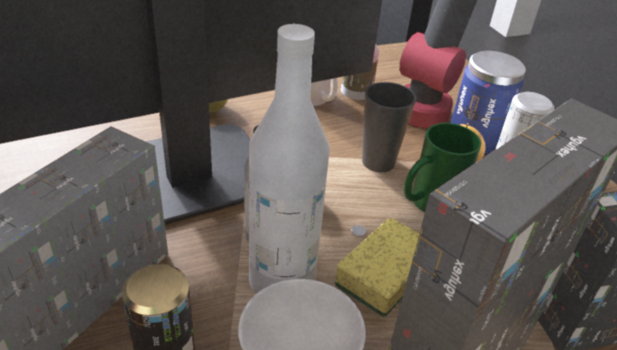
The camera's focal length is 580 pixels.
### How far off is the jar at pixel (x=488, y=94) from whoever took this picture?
80.6 centimetres

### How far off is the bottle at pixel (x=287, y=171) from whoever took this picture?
51.5 centimetres

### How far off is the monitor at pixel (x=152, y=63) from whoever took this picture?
66.7 centimetres

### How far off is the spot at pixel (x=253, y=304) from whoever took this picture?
57.5 centimetres

